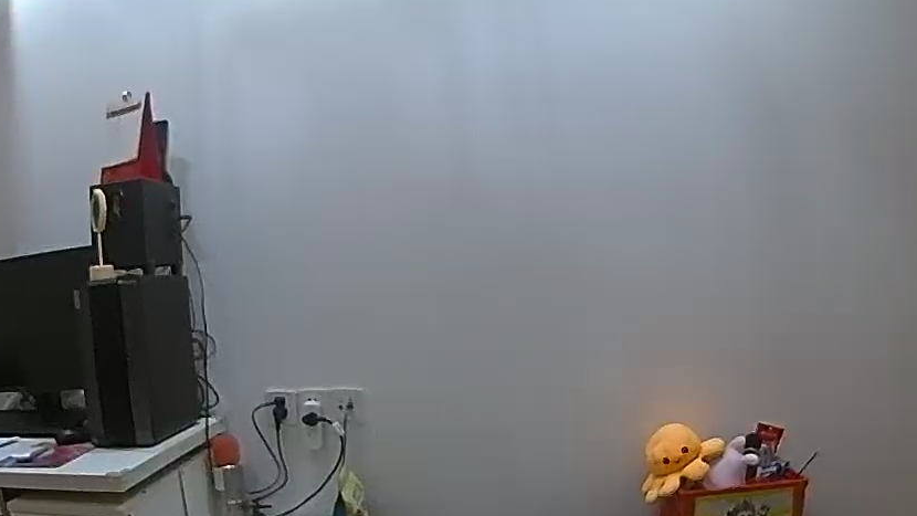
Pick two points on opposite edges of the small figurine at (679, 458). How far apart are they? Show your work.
Physical span ≈ 15.9 cm
Endpoints: (666, 497), (691, 429)
Span in the image = sqrt((691 - 666)^2 + (497 - 429)^2) = 72 px
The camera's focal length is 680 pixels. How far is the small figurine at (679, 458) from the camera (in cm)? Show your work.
Depth = focal length * physical span / span in the image = 680 * 15.9 / 72 = 150.2 cm
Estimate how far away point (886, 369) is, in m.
1.55
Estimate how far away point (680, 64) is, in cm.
150.9
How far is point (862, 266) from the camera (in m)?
1.53
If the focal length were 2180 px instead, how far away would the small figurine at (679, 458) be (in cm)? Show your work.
Depth = focal length * physical span / span in the image = 2180 * 15.9 / 72 = 481.4 cm
